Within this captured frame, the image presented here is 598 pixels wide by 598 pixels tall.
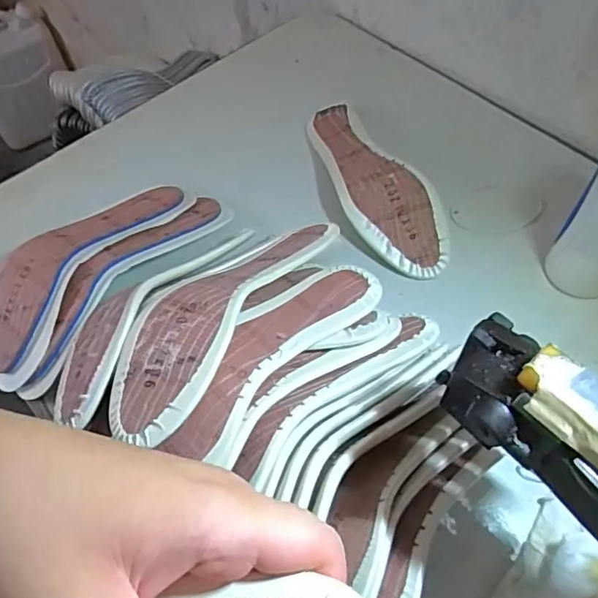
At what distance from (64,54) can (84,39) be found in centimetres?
12.2

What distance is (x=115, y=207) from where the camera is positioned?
0.511 m

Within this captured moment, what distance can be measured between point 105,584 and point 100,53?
1.539 m

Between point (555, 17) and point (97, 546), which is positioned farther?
point (555, 17)

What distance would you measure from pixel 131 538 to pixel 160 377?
0.166 metres

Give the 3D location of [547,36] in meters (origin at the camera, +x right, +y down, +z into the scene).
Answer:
(0.220, -0.232, 0.493)

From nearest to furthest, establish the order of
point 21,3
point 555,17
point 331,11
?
point 555,17, point 331,11, point 21,3

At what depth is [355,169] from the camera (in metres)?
0.498

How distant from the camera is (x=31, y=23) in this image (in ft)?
4.913

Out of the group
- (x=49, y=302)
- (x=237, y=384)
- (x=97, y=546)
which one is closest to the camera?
(x=97, y=546)

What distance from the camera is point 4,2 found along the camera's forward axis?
1605 mm

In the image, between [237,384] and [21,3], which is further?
[21,3]

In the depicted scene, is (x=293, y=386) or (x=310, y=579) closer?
(x=310, y=579)

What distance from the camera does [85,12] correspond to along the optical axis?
1.418 metres

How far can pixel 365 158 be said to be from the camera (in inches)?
19.93

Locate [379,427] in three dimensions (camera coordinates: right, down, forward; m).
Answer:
(0.051, 0.081, 0.354)

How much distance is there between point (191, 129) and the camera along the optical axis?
1.936 feet

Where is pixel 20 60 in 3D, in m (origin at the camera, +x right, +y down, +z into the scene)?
(-0.739, -0.633, 1.479)

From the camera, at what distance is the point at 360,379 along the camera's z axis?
0.355m

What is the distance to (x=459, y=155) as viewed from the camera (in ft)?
1.773

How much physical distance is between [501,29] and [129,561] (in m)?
0.547

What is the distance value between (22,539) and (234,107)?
20.56 inches

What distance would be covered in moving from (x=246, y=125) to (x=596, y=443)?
0.470 m
